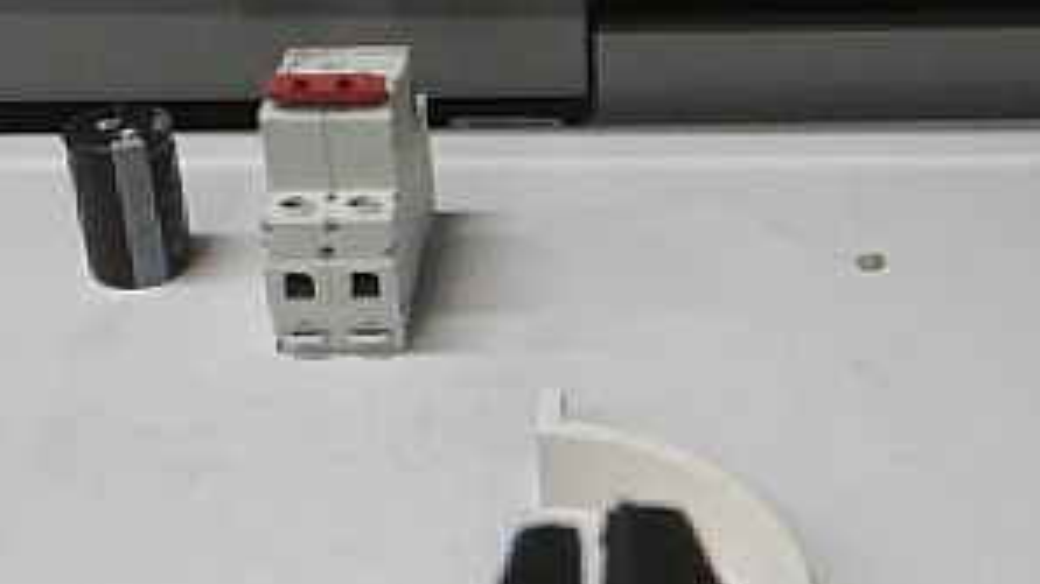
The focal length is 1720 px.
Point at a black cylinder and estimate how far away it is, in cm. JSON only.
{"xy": [124, 159], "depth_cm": 47.9}
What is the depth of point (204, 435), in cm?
43.8
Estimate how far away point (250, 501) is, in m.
0.413
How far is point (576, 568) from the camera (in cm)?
10.6
